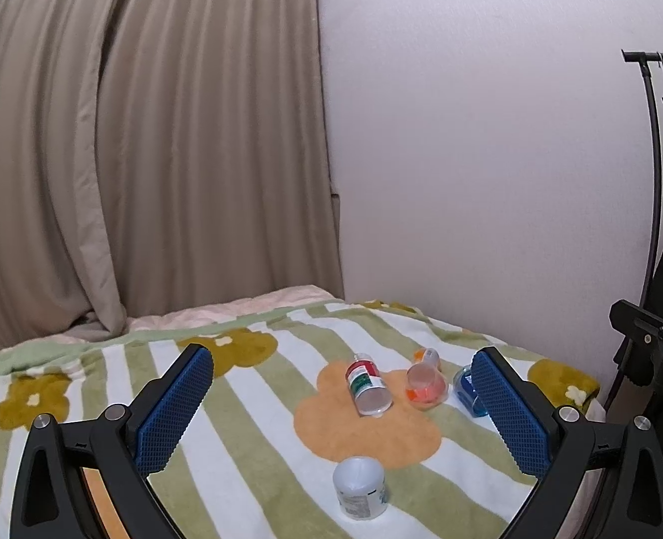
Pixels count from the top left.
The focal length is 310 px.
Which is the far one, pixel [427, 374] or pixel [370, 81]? Pixel [370, 81]
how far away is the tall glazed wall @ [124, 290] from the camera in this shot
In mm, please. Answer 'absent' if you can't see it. absent
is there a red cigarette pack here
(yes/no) No
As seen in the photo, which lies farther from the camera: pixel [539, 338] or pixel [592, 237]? Pixel [539, 338]
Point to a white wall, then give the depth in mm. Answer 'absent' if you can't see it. [484, 153], 712mm
